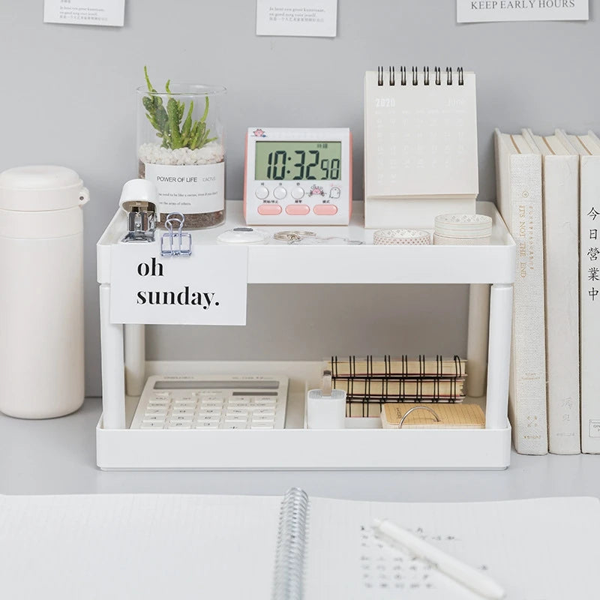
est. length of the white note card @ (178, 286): 97 mm
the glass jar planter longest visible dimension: 113 mm
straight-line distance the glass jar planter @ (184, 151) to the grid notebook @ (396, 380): 243 mm
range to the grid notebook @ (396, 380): 1181 mm
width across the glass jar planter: 65 mm
